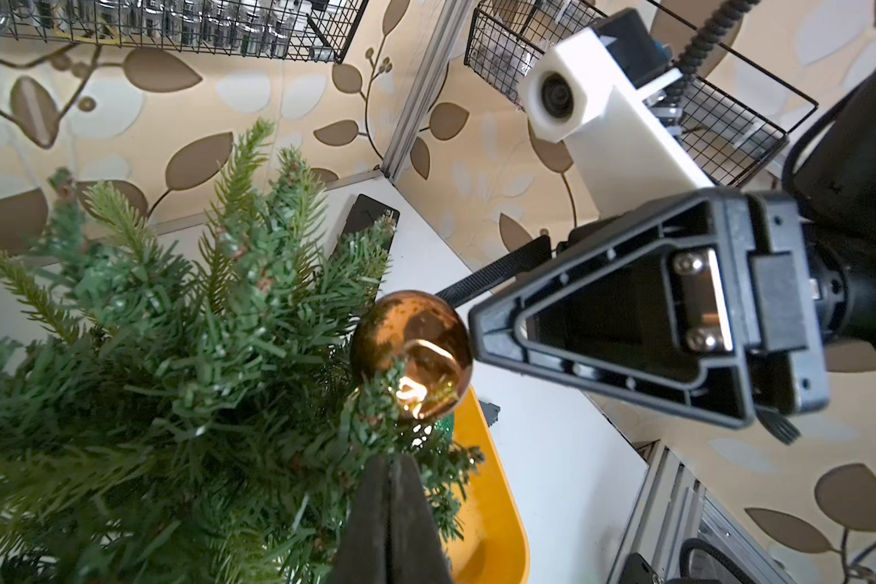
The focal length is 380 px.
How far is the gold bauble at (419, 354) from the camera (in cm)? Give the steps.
True size ≈ 4.1 cm
Edge pixels: (366, 313), (466, 391)
Size in pixels = √((466 − 366)² + (391 − 313)²) = 127 px
Depth = focal length × true size / size in pixels = 380 × 4.1 / 127 = 12.3 cm
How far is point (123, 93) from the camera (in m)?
0.425
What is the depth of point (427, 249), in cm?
72.9
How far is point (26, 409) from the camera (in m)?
0.114
